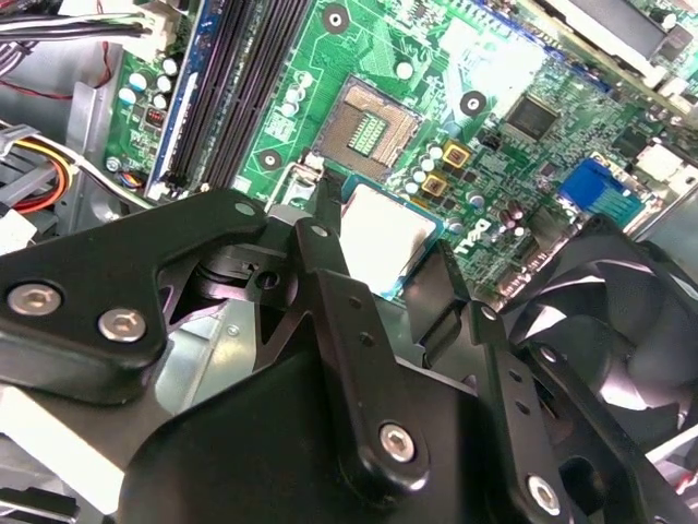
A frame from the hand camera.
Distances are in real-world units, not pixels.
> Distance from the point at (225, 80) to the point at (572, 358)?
around 19.1 centimetres
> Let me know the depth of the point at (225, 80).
around 20.0 centimetres
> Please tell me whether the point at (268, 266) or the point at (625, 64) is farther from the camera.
the point at (625, 64)
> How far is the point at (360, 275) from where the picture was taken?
around 15.5 centimetres
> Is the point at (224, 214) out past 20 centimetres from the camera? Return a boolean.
false
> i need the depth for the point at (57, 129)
around 23.5 centimetres
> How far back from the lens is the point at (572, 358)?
around 16.4 centimetres
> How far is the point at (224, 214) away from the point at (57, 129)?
around 19.8 centimetres
